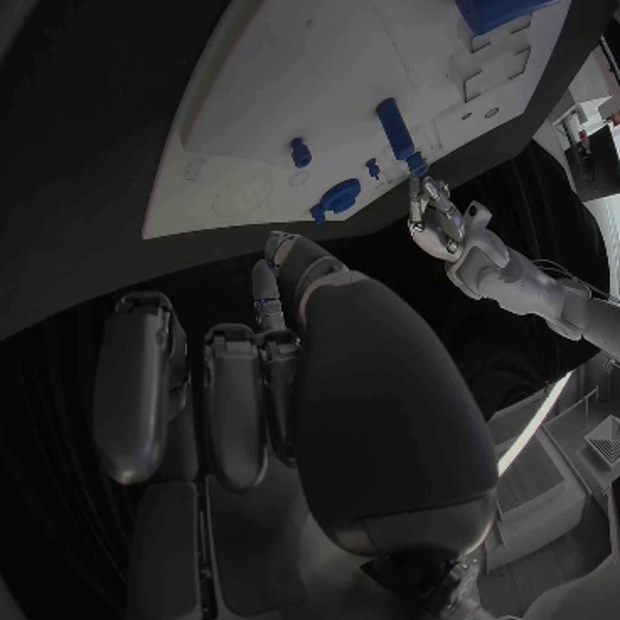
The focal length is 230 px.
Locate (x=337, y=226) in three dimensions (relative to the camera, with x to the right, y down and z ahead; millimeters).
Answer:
(66, -159, 520)

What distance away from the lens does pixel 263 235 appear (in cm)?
34.8

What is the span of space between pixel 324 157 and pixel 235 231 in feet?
0.501

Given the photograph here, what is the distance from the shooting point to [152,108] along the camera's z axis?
8.7cm

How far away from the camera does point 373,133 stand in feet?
0.560

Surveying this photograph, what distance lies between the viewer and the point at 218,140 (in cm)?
11.1

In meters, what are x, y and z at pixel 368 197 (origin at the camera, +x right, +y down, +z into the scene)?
(0.108, -0.168, 0.393)

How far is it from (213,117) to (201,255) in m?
0.225

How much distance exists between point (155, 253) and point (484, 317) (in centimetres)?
127.1

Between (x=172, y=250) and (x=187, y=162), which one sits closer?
(x=187, y=162)

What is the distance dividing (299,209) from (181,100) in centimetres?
22.2

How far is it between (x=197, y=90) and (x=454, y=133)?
314mm

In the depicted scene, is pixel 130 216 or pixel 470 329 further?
pixel 470 329

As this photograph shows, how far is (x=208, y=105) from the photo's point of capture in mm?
87

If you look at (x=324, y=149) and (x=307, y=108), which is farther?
(x=324, y=149)

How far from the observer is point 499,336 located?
91.7 centimetres

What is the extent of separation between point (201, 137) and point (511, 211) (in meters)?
1.602

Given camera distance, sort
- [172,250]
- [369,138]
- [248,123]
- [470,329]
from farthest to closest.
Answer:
[470,329], [172,250], [369,138], [248,123]

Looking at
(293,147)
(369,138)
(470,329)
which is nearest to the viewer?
(293,147)

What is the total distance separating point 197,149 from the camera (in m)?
0.108

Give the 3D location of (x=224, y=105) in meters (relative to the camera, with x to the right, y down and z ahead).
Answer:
(-0.044, -0.083, 0.092)

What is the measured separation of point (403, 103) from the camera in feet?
0.463

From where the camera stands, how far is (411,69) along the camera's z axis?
12.3 cm
